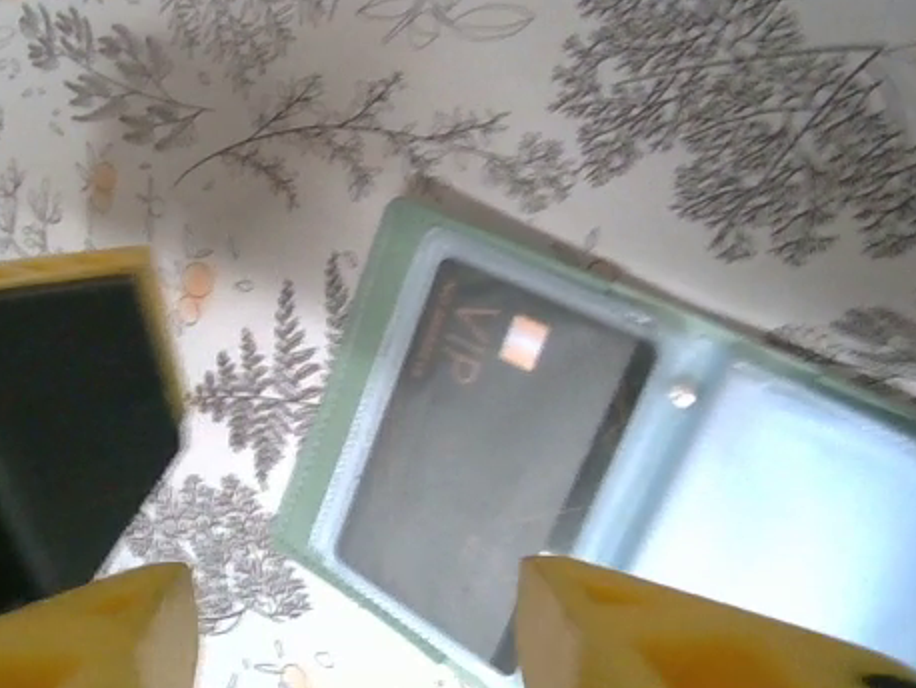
Relative to the jaws, the side-to-side position of the wallet at (359, 357) is 0.3 cm to the right.
In the gripper's forward direction, the gap from the tips to the wallet at (359, 357) measures 11.6 cm.
